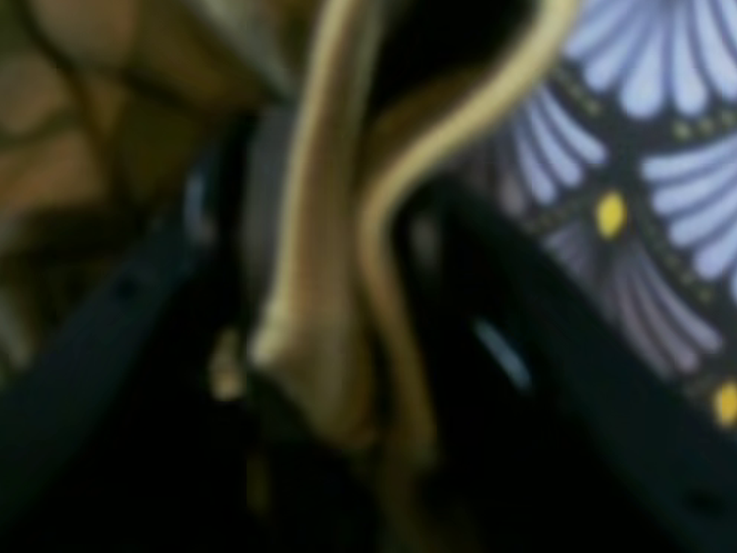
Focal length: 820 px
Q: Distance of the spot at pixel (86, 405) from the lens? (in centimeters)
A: 6.9 cm
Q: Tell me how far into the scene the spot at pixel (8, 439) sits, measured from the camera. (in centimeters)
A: 6.6 cm
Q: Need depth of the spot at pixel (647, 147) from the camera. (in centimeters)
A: 10.9 cm
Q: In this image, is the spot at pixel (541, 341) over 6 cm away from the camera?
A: yes
